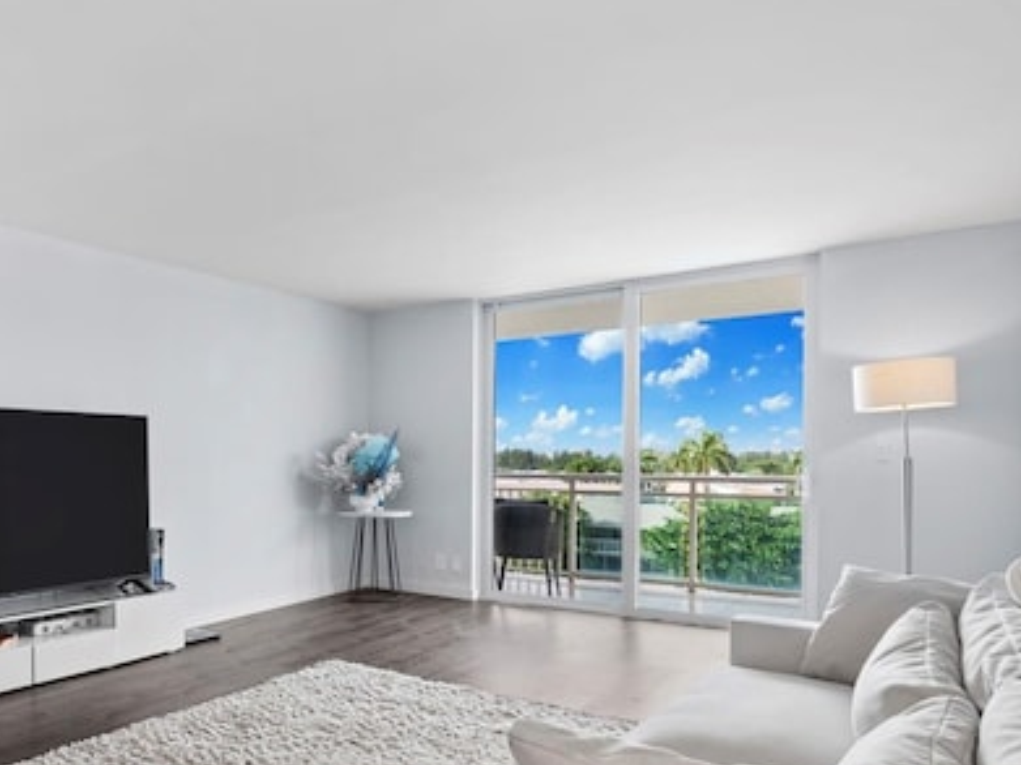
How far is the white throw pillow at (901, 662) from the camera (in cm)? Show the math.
Endpoints: (947, 607), (855, 738)
True size ≈ 38.2 cm
Size in the image = √((947 - 855)² + (738 - 607)²) = 160 px
Focal length ≈ 780 px
Depth = focal length × true size / size in the image = 780 × 38.2 / 160 = 186.2 cm
